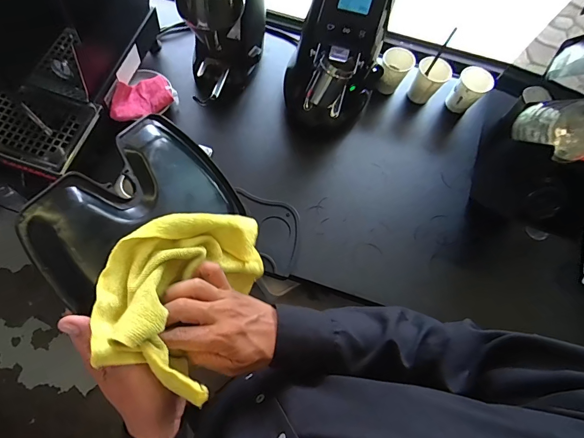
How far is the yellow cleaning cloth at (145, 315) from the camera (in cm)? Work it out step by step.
Edge pixels: (249, 217), (181, 398)
Actual size ≈ 20.6 cm
Size in pixels = sqrt((249 - 181)^2 + (398 - 217)^2) = 193 px
Focal length ≈ 360 px
Depth = focal length * actual size / size in pixels = 360 * 20.6 / 193 = 38.4 cm
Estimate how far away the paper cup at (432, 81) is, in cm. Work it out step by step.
Edge pixels: (407, 99), (446, 61)
Actual size ≈ 12.2 cm
Size in pixels = sqrt((446 - 407)^2 + (99 - 61)^2) = 54 px
Depth = focal length * actual size / size in pixels = 360 * 12.2 / 54 = 81.3 cm
